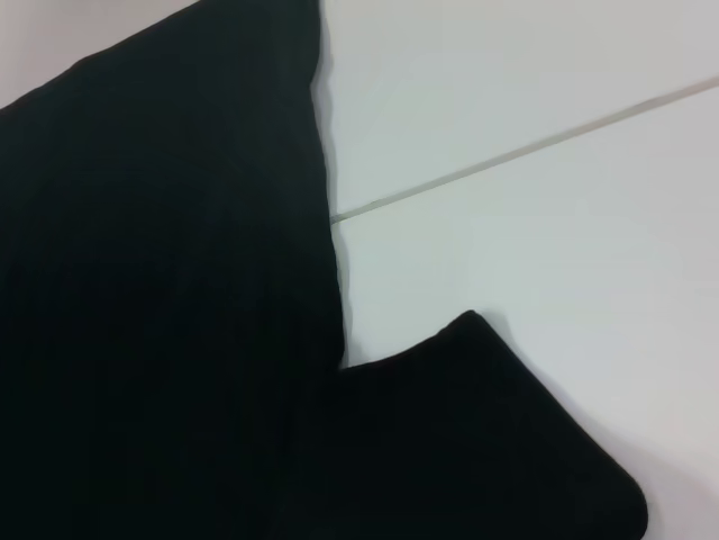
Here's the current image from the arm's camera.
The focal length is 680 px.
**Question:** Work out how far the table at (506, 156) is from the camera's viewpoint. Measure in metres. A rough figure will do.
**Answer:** Around 0.33 metres.

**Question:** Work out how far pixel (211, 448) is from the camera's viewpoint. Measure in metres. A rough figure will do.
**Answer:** Around 0.30 metres.

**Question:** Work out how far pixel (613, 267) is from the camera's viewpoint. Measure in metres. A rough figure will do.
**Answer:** Around 0.27 metres.

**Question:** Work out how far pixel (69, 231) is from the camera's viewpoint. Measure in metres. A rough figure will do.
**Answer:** Around 0.47 metres.

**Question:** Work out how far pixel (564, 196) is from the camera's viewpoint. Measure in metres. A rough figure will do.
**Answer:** Around 0.30 metres.

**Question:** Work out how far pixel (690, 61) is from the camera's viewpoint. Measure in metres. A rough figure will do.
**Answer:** Around 0.32 metres.

